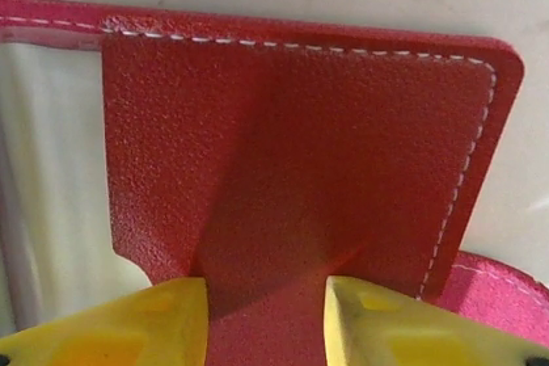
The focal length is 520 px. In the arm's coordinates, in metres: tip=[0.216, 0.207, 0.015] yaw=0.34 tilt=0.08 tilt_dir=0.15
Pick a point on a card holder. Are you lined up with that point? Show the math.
Card holder: pixel (287, 130)
Spot straight below the gripper: (266, 302)
Gap right in the picture ≈ 0.003 m
Gap up in the picture ≈ 0.038 m
Picture right, in the arm's axes = (cos(yaw), sin(yaw)) = (cos(0.34), sin(0.34)) = (0.943, 0.333)
Picture up, in the arm's axes = (-sin(yaw), cos(yaw)) = (-0.333, 0.943)
Move = gap right × picture right + gap up × picture up = 0.003 × (0.943, 0.333) + 0.038 × (-0.333, 0.943) = (-0.010, 0.037) m
Target = tip + move = (0.216, 0.207) + (-0.010, 0.037) = (0.206, 0.244) m
Length of the move = √((-0.010)² + 0.037²) = 0.038 m
Lined up (within 0.02 m)? 0.038 ≥ 0.02, so no
